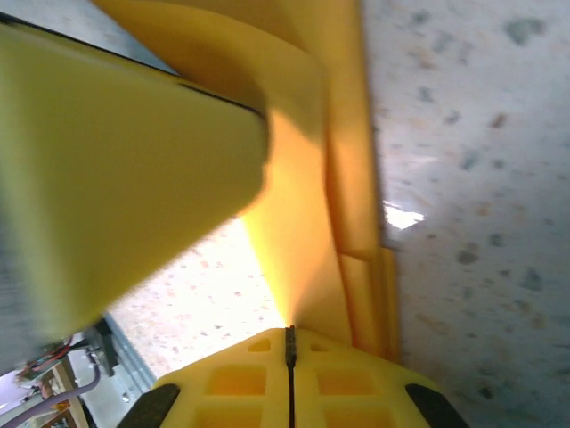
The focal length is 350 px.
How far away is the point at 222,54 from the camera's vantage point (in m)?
0.084

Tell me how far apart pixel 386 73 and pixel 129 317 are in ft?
0.828

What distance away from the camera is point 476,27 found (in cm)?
4.9

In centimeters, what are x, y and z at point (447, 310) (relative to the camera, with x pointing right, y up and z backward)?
(3.1, -1.8, -6.6)

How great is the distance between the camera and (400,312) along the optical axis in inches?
2.92

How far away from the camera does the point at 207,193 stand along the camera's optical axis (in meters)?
0.051

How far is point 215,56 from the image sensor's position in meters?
0.086

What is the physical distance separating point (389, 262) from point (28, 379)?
423 mm

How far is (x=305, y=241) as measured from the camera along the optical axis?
0.276 ft

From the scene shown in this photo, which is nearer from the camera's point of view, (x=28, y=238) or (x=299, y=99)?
(x=28, y=238)

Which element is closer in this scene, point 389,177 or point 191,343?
point 389,177

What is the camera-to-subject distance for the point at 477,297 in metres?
0.061

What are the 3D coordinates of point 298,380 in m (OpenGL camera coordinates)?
(0.002, -0.030, -0.064)

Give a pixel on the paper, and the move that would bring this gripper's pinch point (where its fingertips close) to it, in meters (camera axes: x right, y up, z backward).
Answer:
(303, 223), offset (0.003, 0.033, 0.010)

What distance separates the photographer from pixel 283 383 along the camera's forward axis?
0.063 metres

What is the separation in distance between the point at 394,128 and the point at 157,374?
0.247m

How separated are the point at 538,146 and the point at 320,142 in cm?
3.7

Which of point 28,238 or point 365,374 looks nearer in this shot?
point 28,238
